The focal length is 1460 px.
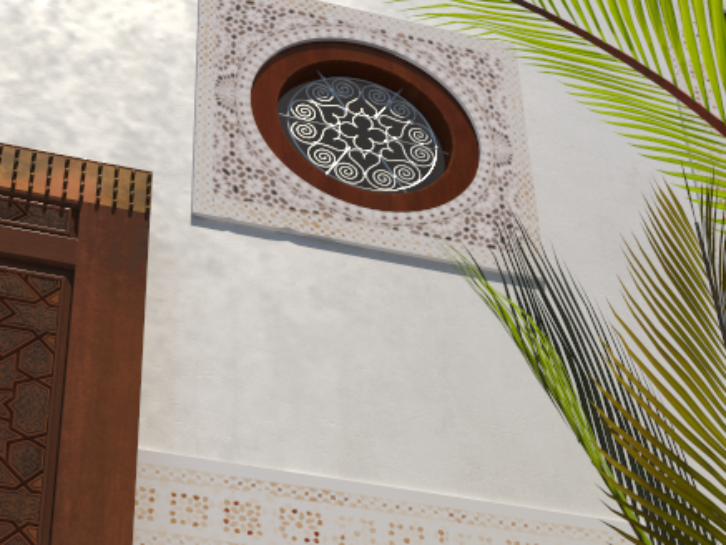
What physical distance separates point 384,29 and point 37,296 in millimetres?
953

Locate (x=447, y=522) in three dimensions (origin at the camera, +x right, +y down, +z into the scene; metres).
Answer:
(0.12, 0.34, 1.98)

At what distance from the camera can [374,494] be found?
6.48 feet

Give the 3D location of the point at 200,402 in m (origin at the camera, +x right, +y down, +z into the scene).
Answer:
(-0.22, 0.17, 2.00)

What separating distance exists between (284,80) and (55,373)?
0.81 m

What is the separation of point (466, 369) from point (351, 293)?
206 mm

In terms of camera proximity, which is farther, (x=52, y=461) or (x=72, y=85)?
(x=72, y=85)

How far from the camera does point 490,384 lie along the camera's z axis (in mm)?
2187

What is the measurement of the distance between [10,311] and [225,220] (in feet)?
1.40

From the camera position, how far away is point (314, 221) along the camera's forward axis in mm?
2291

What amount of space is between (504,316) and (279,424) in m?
0.64

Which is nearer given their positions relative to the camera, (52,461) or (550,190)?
(52,461)

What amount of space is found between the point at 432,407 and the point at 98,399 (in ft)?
1.68

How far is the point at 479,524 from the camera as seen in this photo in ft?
6.55

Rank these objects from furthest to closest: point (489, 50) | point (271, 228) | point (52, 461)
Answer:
point (489, 50) > point (271, 228) > point (52, 461)

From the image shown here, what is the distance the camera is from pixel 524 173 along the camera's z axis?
99.1 inches

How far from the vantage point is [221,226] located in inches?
87.9

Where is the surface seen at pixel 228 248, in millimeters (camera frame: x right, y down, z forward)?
(-200, -34, 2208)

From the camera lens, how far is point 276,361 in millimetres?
2089

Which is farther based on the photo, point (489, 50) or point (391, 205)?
point (489, 50)

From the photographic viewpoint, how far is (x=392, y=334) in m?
2.19

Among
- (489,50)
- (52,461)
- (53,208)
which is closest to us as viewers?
(52,461)

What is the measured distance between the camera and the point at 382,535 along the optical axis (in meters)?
1.93
